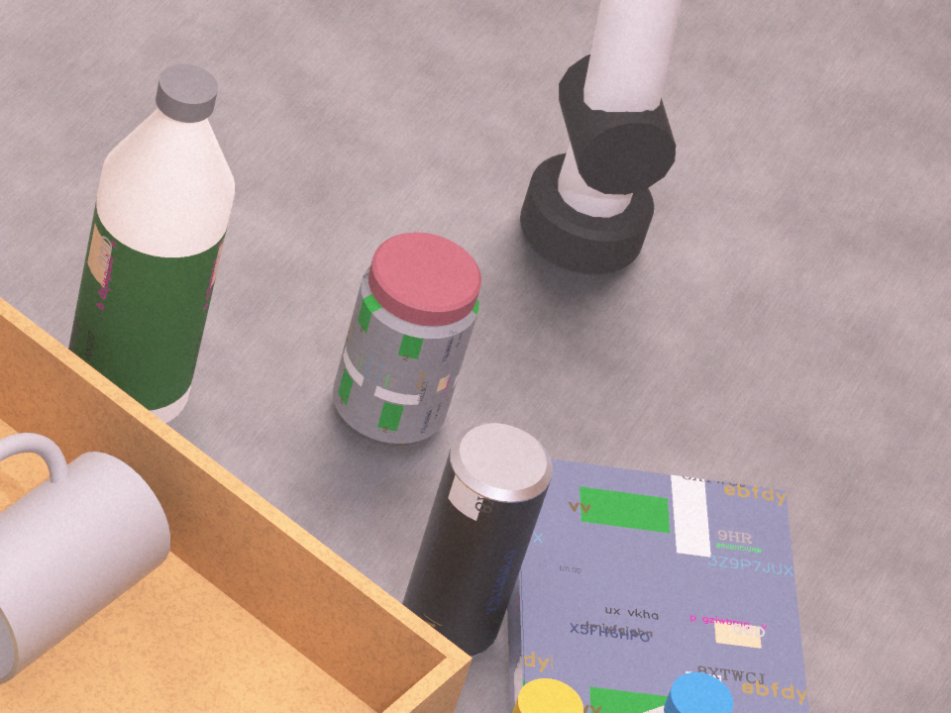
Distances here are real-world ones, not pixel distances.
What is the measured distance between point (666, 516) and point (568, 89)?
27.7 cm

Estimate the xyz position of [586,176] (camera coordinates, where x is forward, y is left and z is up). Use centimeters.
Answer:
(197.8, -6.4, 10.3)

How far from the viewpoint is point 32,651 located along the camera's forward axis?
5.570 ft

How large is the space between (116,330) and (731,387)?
1.255 feet

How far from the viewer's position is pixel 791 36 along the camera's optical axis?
2.232 m

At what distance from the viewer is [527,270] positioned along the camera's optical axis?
2.025 m

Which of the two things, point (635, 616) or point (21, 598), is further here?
point (635, 616)

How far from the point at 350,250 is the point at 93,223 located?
9.51 inches

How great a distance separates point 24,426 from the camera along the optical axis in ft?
6.039

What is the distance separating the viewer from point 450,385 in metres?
1.883

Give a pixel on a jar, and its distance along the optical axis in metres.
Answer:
(407,338), 1.838 metres

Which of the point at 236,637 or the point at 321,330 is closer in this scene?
the point at 236,637

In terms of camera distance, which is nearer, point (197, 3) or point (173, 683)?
point (173, 683)

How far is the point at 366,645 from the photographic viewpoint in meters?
1.745

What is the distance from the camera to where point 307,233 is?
200.7cm

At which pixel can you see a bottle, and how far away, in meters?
[157,247], 1.771 meters

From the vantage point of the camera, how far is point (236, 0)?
2138 millimetres

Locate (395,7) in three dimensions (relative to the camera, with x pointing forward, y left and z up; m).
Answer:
(2.167, 0.050, 0.220)

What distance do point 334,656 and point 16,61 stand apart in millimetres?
483
